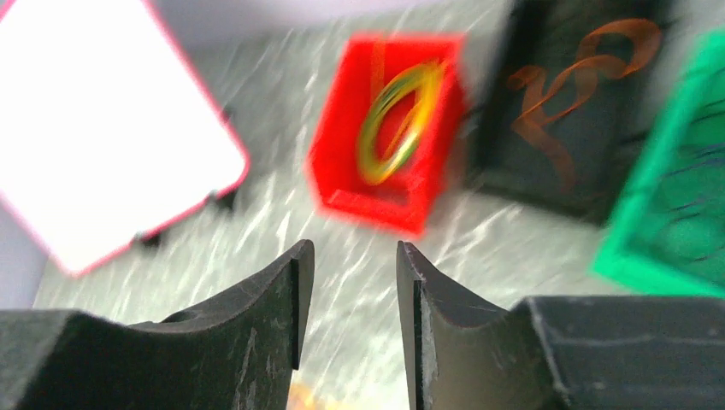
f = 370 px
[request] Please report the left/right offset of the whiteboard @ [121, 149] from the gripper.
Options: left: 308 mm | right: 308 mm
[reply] left: 308 mm
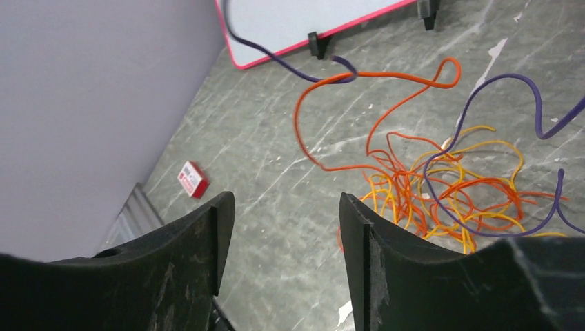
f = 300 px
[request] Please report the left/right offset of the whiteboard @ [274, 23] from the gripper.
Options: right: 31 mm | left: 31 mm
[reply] left: 31 mm
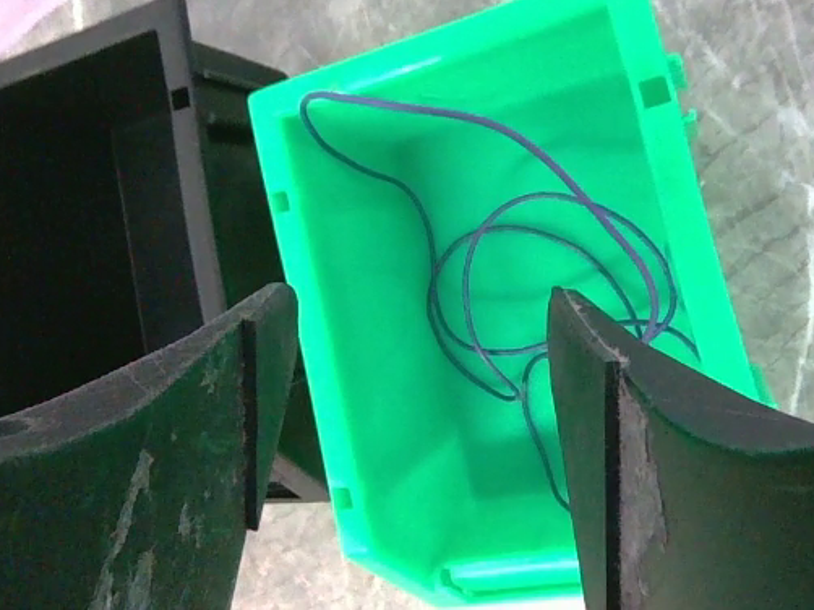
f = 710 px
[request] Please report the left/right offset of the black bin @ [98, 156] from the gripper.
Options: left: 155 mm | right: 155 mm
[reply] left: 155 mm
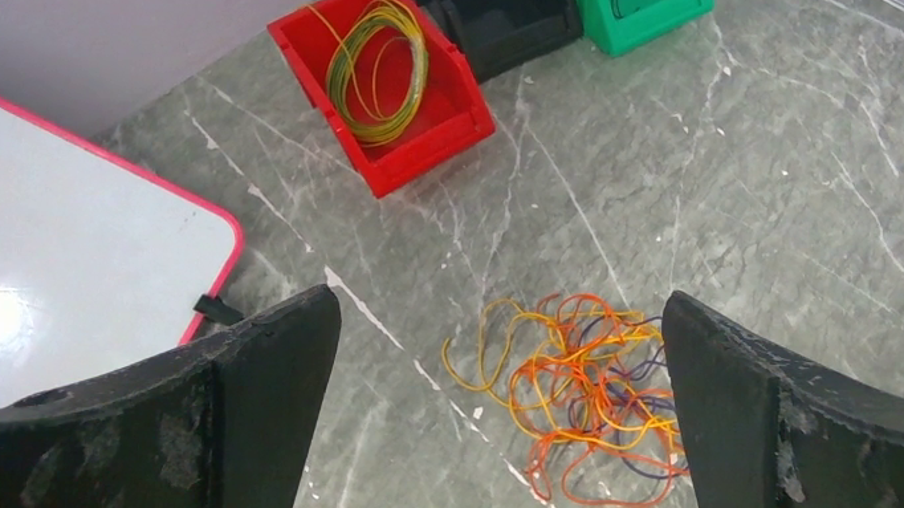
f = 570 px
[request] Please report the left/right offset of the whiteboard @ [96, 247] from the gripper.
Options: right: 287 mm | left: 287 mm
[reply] left: 287 mm
